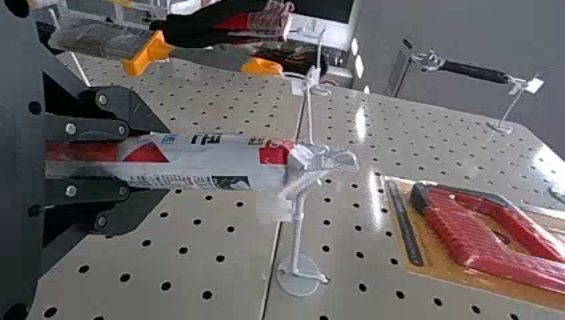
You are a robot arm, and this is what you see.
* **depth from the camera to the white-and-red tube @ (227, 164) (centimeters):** 11.2
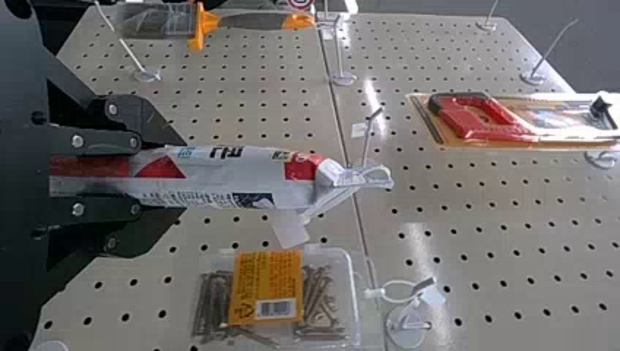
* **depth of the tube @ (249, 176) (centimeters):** 10.9
